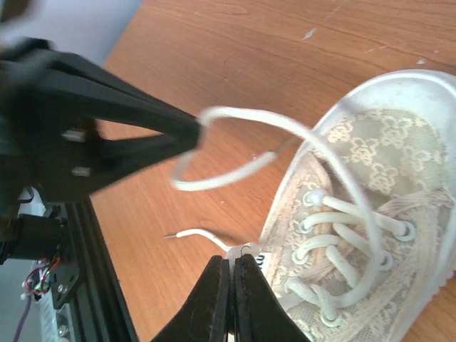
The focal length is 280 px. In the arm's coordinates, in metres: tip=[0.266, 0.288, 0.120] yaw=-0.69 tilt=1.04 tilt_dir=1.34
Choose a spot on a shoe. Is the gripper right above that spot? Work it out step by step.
Shoe: at (353, 271)
Spot straight below the gripper: (290, 277)
Error right in the image ≈ 0.027 m
Error up in the image ≈ 0.002 m
Image right, in the arm's axes = (cos(yaw), sin(yaw)) = (cos(-0.69), sin(-0.69)) = (0.771, -0.637)
Image up, in the arm's axes = (-sin(yaw), cos(yaw)) = (0.637, 0.771)
Move = error right × image right + error up × image up = 0.027 × (0.771, -0.637) + 0.002 × (0.637, 0.771) = (0.022, -0.016) m
New position = tip + move = (0.266, 0.288) + (0.022, -0.016) = (0.288, 0.272) m
Length of the move = √(0.022² + (-0.016)²) = 0.027 m
Lined up (within 0.02 m)? 0.027 ≥ 0.02, so no
